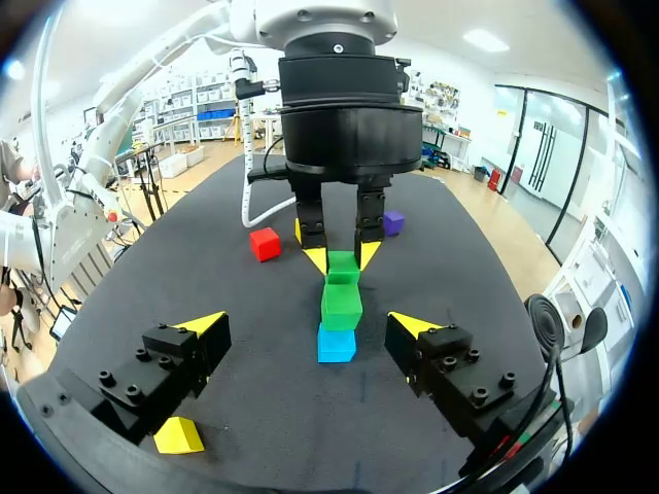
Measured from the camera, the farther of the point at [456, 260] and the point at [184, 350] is the point at [456, 260].
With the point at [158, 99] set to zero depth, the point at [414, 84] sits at sixty-five centimetres.
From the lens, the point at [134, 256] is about twenty-six centimetres away.
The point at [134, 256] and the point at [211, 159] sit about three hundred thirty centimetres from each other.
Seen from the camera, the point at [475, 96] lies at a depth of two hundred eighty-four centimetres.
